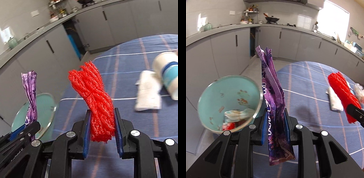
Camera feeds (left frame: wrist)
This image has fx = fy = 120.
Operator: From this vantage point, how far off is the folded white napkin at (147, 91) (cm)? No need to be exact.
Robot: Approximately 21 cm.
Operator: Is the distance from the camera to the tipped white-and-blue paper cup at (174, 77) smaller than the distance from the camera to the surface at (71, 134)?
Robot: No
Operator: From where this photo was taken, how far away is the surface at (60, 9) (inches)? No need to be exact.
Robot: Roughly 72 in from the viewpoint.
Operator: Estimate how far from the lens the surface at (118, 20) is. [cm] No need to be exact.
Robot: I'd estimate 142 cm.
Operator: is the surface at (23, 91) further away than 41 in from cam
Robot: No
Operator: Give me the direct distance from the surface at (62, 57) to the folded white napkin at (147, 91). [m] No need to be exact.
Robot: The distance is about 1.17 m.
